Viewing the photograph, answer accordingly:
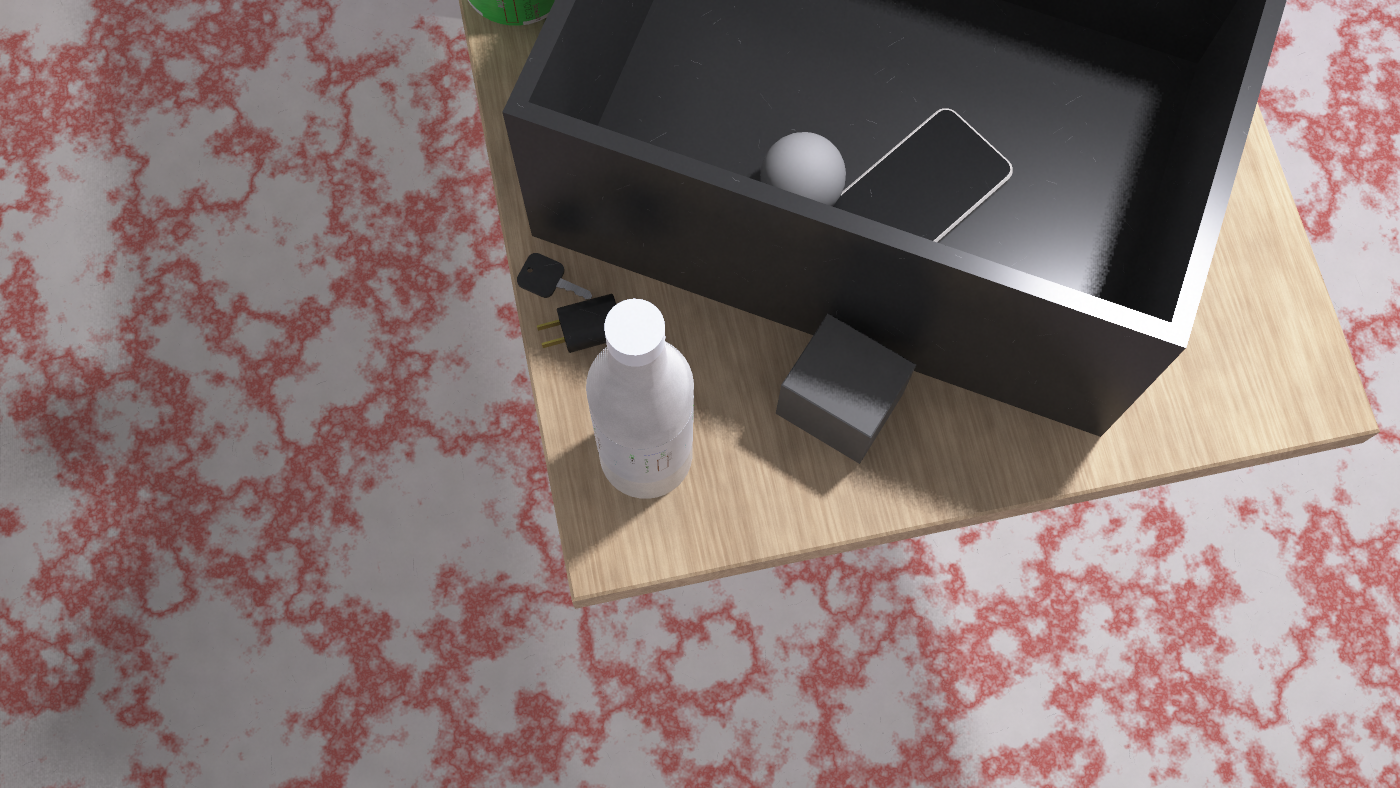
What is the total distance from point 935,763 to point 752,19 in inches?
40.64

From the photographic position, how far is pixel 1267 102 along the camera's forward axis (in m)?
2.034

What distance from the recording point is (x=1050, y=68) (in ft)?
3.388

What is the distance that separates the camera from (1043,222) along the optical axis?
39.20 inches

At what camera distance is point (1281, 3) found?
858mm

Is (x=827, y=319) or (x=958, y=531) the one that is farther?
(x=958, y=531)

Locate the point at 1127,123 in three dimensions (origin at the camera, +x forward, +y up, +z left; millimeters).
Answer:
(1020, 188, -298)

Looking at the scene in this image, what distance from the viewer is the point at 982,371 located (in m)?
0.923

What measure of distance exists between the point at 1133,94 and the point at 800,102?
0.768 ft

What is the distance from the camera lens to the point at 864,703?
69.82 inches

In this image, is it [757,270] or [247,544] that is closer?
[757,270]

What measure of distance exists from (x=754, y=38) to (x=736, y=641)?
36.97 inches

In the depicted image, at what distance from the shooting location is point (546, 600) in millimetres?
1808

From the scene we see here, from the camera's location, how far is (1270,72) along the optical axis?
204.9 cm

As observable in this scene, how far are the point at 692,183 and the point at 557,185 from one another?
11.0 centimetres

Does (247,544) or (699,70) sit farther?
(247,544)

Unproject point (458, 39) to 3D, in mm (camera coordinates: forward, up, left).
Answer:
(2052, 497, 338)
